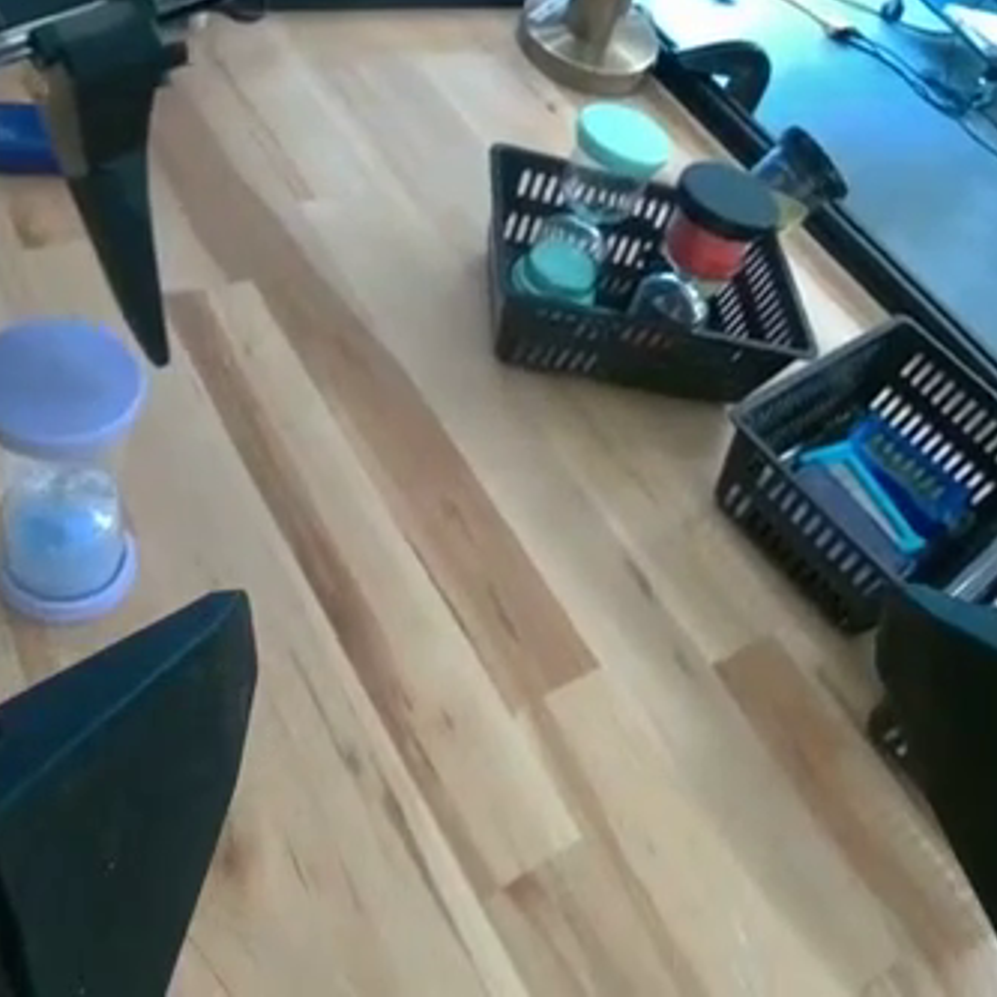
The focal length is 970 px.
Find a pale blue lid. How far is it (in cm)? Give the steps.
Location: (618, 133)
Endpoints: (580, 119), (666, 162)
Size in the image = sqrt((666 - 580)**2 + (162 - 119)**2) = 96 px
Real size ~ 4.2 cm
Depth = focal length * real size / size in the image = 970 * 4.2 / 96 = 42.4 cm
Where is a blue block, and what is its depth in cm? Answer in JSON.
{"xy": [13, 133], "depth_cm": 43.5}
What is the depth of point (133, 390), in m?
0.267
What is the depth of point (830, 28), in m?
3.061
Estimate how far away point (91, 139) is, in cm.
22.4
